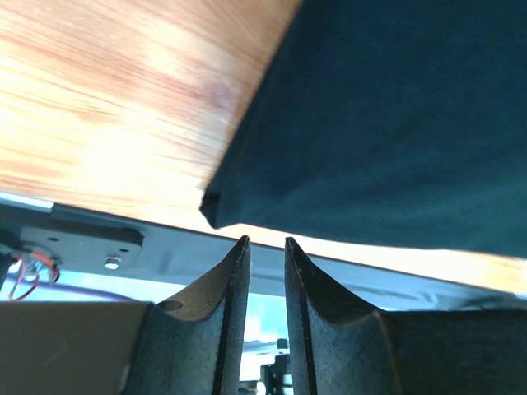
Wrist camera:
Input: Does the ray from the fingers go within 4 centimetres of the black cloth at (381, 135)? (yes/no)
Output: No
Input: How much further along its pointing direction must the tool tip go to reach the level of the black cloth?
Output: About 0.8 centimetres
